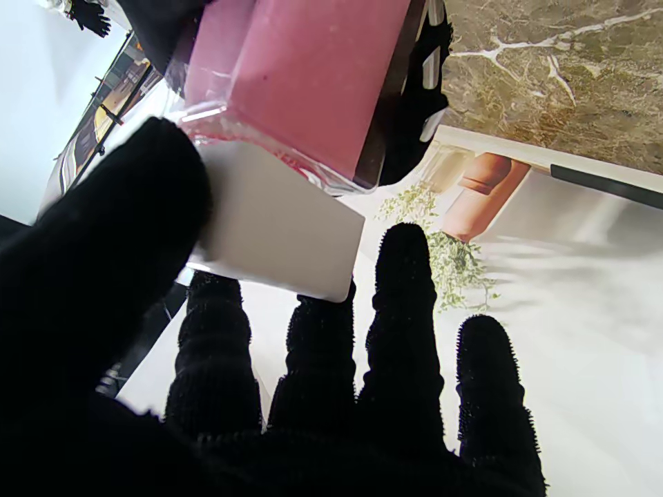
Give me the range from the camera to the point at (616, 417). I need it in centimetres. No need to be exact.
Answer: around 45 centimetres
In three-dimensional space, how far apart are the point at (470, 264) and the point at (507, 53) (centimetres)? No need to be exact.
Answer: around 33 centimetres
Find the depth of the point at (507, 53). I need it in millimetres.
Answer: around 395 millimetres
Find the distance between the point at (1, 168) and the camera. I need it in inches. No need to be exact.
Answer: around 113 inches
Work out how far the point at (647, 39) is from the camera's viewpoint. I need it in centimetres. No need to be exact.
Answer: around 30 centimetres
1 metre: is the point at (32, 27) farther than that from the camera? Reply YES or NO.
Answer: YES
